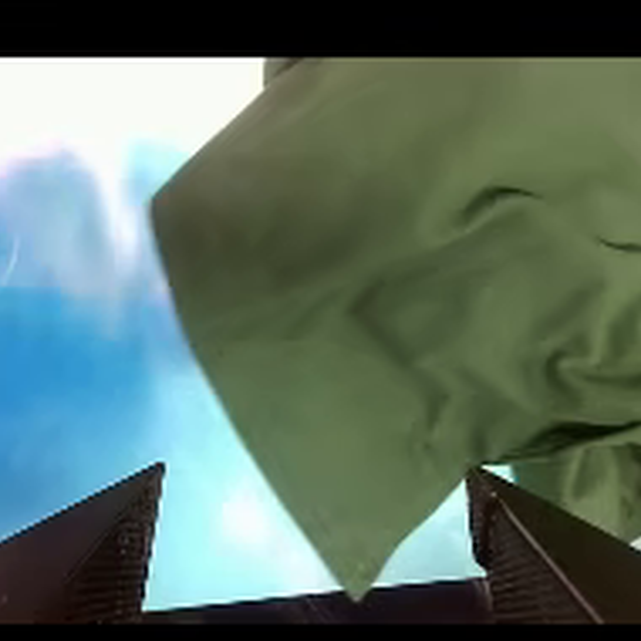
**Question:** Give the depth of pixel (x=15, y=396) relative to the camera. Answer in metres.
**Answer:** about 0.315 metres

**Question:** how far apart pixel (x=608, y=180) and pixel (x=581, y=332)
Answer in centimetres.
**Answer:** about 7.1 centimetres

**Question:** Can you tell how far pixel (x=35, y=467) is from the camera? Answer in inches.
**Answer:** about 12.8 inches

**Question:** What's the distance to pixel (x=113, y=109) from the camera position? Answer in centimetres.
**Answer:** about 30.5 centimetres

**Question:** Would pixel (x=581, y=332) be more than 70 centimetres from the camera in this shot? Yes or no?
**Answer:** no

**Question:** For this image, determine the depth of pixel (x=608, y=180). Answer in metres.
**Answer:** about 0.378 metres

